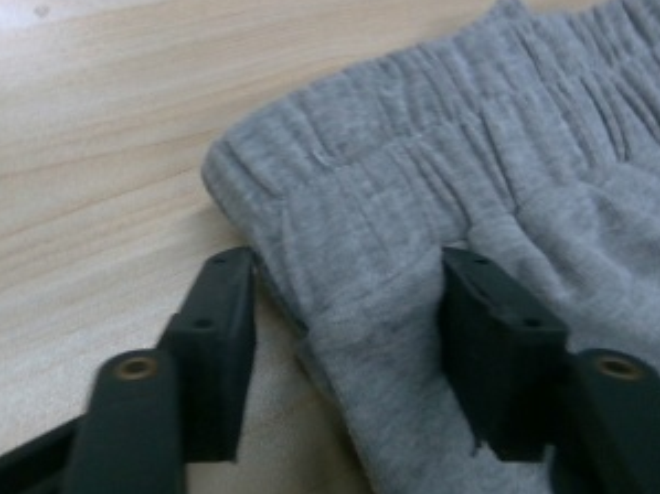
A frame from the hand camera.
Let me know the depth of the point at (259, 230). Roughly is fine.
98 mm

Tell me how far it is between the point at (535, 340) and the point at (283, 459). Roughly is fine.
63 mm

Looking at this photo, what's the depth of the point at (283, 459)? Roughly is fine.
106 mm

